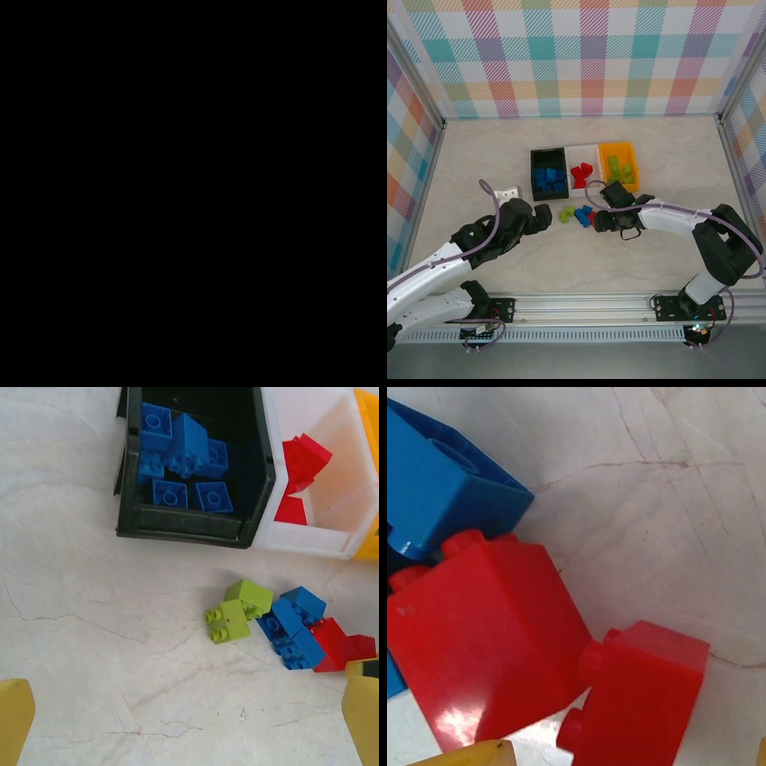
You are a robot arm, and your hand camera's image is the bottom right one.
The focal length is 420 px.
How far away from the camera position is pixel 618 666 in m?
0.079

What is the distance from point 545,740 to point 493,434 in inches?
3.39

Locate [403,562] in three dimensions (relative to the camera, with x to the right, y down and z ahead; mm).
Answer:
(-43, -3, 114)

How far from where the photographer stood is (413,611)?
0.307 ft

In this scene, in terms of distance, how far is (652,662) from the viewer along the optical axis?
7.7 centimetres

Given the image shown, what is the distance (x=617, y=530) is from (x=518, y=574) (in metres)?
0.031

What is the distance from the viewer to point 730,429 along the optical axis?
0.099 meters

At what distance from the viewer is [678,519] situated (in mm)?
104

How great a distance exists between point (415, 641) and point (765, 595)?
3.17 inches

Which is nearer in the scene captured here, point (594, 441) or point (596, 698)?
point (596, 698)

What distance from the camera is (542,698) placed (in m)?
0.085

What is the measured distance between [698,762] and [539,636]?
0.185 feet

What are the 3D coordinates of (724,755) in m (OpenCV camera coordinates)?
(0.038, 0.046, 0.103)

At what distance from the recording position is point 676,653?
0.275 ft

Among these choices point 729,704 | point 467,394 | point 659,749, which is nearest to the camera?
point 659,749

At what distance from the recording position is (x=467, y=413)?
0.404 feet

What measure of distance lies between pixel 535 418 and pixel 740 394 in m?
0.053

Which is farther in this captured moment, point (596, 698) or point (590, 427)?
point (590, 427)

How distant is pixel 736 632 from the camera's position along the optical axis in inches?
3.96

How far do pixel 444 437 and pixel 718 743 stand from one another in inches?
4.15

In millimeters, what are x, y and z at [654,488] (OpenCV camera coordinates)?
(20, -22, 106)

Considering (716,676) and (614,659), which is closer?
(614,659)

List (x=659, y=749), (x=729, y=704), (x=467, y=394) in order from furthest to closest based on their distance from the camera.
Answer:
(x=467, y=394) → (x=729, y=704) → (x=659, y=749)
